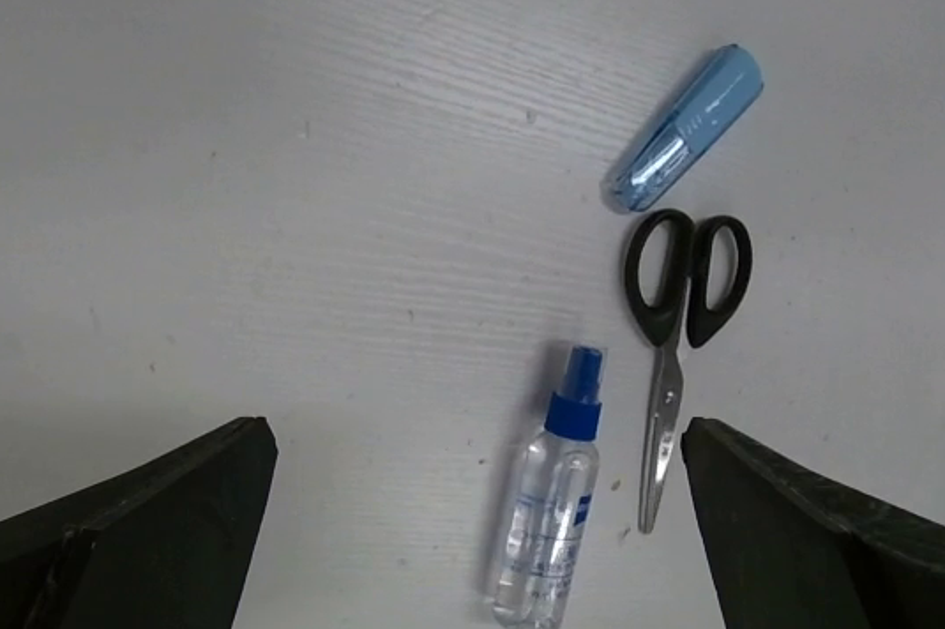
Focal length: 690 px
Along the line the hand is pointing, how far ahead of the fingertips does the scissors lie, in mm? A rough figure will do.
Approx. 154 millimeters.

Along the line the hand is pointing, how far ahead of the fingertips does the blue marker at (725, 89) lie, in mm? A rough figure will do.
Approx. 191 millimeters.

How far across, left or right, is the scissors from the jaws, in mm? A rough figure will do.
Right: 89 millimeters.

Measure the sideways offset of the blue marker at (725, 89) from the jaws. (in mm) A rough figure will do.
Right: 100 millimeters.

